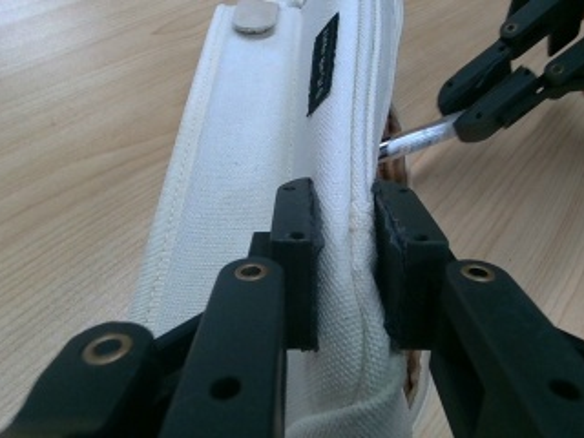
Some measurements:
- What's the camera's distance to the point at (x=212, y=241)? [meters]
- Approximately 0.18 meters
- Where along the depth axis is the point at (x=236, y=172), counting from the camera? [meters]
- Approximately 0.20 meters
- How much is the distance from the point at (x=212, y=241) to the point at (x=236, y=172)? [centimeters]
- Approximately 4 centimeters
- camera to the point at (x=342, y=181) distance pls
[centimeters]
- Approximately 11 centimeters
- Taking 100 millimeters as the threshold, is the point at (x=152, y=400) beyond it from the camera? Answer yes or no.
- No
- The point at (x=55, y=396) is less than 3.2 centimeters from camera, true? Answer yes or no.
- No
